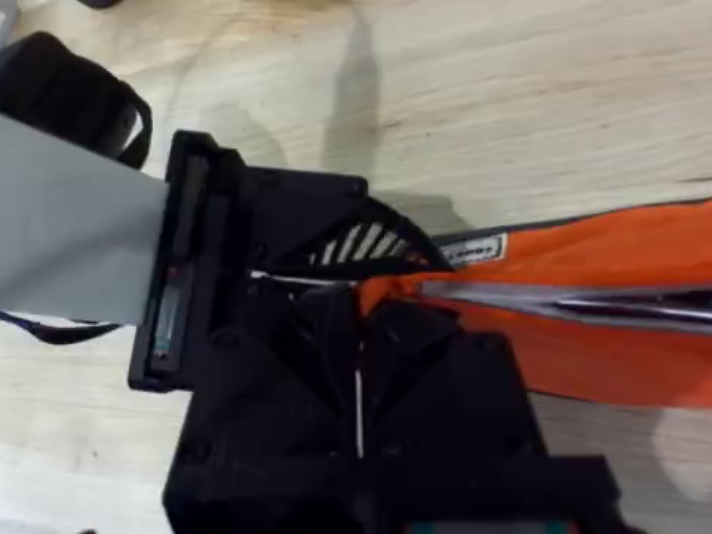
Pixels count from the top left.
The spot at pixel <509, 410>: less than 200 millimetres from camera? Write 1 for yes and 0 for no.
1
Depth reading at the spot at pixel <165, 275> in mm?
206 millimetres
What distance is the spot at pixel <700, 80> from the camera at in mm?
269 millimetres
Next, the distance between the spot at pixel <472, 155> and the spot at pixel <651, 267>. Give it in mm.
133 millimetres
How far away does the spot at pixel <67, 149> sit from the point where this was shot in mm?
169 millimetres
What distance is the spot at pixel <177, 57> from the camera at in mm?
419 millimetres
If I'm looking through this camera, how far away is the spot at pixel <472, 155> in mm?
315 millimetres
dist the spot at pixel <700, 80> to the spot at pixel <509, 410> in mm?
237 millimetres
